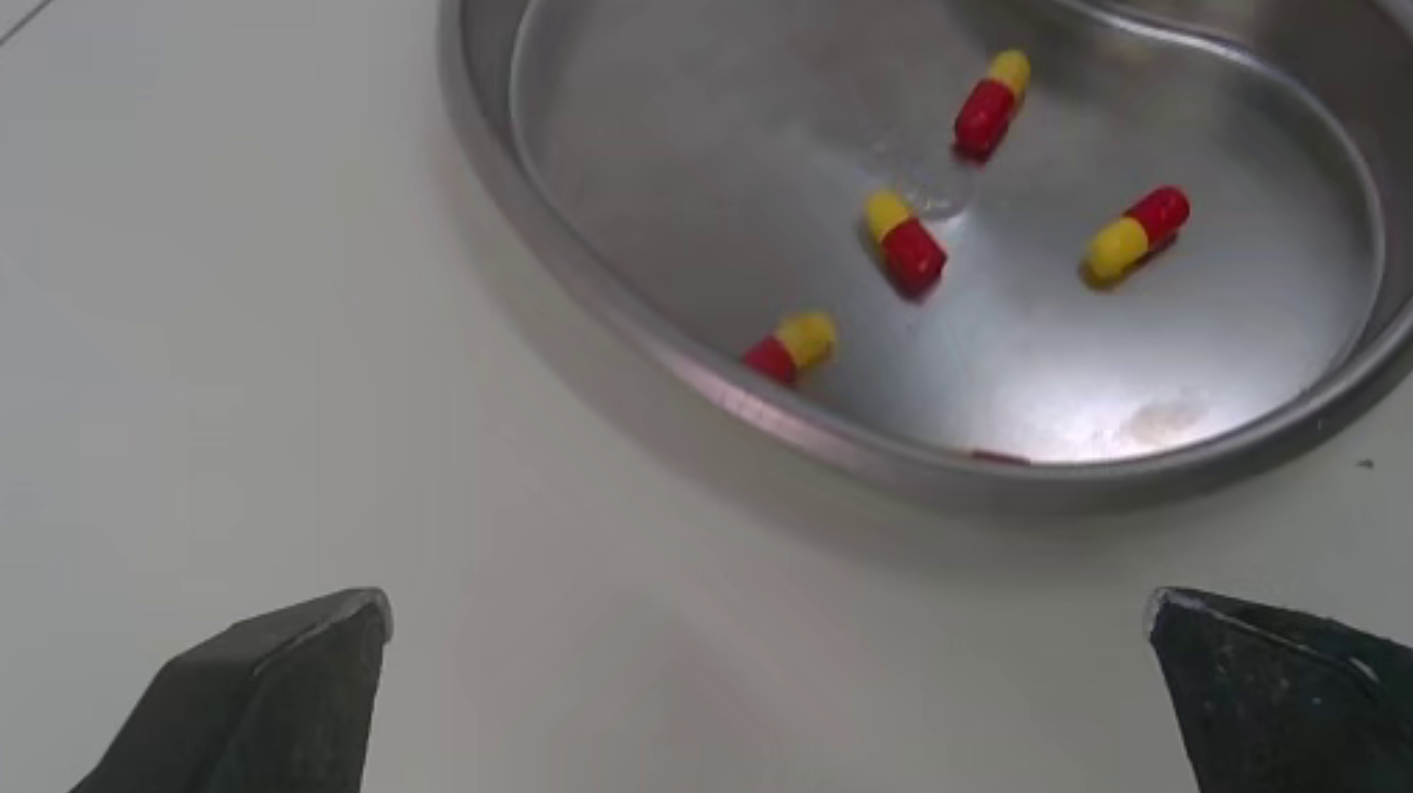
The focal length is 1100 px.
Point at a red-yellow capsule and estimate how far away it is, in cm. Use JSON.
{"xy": [992, 107], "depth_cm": 19.6}
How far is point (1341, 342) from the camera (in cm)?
17.9
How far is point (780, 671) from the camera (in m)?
0.170
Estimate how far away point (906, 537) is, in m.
0.177
